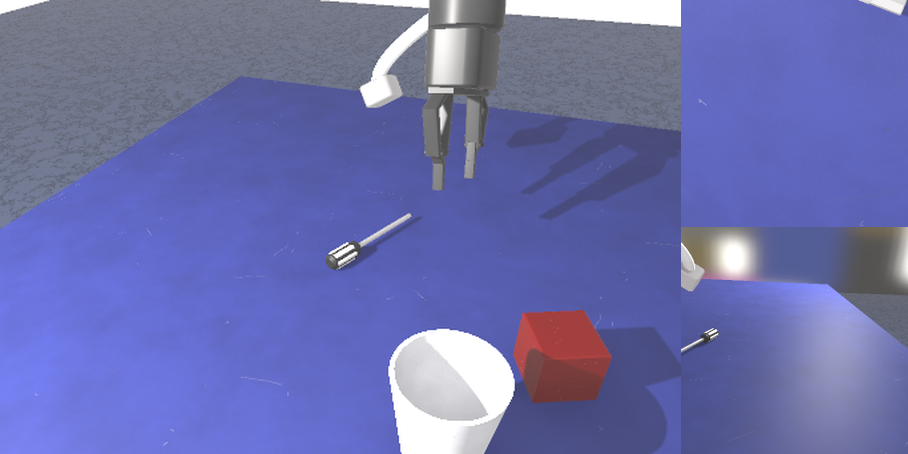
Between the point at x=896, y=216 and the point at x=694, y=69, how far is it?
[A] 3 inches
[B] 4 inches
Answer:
B
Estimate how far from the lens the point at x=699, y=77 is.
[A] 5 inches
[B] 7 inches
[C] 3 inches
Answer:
B
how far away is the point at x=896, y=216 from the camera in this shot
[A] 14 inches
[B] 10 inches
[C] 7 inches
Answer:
C
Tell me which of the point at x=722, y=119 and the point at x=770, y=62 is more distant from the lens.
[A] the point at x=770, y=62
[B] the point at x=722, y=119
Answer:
B
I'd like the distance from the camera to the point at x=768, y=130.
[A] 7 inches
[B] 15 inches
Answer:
A
